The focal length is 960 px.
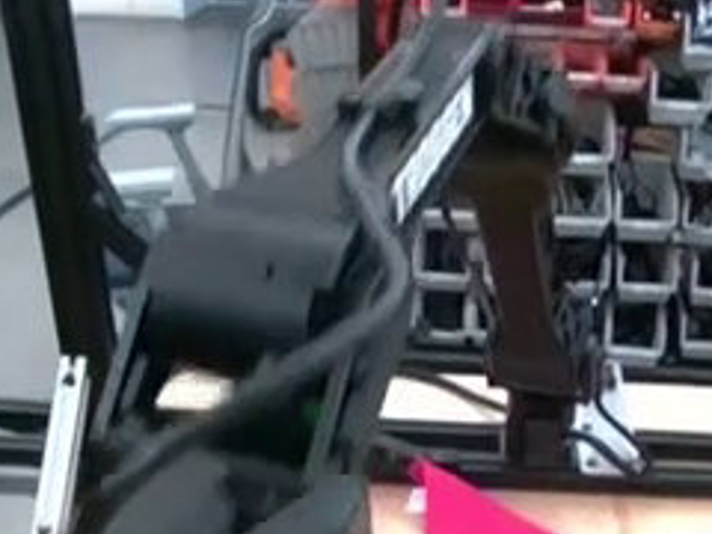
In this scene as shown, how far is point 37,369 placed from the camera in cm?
266.3

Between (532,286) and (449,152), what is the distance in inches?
9.64

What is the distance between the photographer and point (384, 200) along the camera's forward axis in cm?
33.1

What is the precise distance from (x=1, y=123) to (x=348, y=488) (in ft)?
17.256

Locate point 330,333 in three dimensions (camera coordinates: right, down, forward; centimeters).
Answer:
(-0.7, 2.0, 28.5)

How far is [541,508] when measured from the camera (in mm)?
743

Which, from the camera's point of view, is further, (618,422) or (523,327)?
(618,422)

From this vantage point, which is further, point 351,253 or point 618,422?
point 618,422

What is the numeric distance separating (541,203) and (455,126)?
0.153 meters

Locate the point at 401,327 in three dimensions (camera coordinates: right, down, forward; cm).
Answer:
(1.5, 1.9, 30.0)

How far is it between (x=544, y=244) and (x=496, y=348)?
0.472 ft

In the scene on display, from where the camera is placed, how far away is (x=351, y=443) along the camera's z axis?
0.285m

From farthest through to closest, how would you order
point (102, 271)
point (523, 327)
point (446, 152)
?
point (102, 271), point (523, 327), point (446, 152)

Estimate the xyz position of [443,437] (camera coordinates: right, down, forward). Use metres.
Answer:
(0.076, 0.147, 0.809)

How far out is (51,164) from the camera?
706 millimetres

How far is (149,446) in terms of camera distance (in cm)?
27.3

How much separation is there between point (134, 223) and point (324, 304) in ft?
1.581

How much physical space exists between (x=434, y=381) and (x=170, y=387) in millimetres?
615

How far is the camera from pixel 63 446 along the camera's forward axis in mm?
742

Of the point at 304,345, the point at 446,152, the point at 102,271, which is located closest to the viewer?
the point at 304,345

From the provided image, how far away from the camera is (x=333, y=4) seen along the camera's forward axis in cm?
272.2

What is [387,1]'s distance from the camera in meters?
2.618
